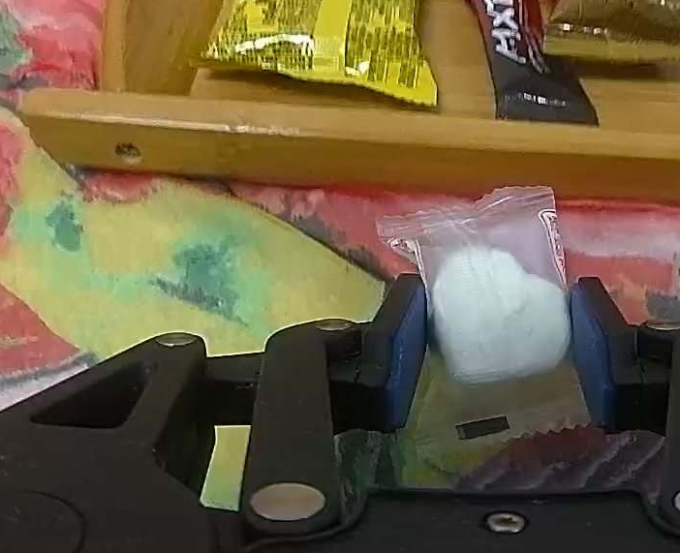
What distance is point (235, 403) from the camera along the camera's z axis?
0.337ft

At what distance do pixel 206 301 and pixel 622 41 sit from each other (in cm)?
15.2

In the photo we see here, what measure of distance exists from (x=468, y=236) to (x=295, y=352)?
0.236ft

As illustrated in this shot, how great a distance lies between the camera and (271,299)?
0.191 meters

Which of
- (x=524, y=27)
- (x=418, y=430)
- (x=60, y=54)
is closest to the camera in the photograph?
(x=418, y=430)

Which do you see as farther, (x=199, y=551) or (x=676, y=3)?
(x=676, y=3)

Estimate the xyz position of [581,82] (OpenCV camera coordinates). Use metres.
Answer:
(0.079, -0.063, 0.223)

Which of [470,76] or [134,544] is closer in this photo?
[134,544]

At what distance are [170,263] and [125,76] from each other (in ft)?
0.178

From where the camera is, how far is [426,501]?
68 millimetres

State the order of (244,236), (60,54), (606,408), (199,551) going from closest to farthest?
(199,551)
(606,408)
(244,236)
(60,54)

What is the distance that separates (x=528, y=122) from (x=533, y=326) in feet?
0.230

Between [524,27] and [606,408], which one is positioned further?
[524,27]

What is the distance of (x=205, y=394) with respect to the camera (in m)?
0.100

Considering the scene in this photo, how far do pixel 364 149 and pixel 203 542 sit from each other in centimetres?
14.1

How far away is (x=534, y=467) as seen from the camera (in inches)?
6.62

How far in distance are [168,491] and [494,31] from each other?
187mm

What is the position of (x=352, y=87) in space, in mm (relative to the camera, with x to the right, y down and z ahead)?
(3, -57, 217)

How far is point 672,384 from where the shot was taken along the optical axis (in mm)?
83

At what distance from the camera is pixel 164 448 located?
0.268 feet

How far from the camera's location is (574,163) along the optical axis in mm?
187

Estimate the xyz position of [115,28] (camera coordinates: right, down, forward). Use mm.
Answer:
(-70, -70, 202)

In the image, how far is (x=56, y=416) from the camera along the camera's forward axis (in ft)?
0.286
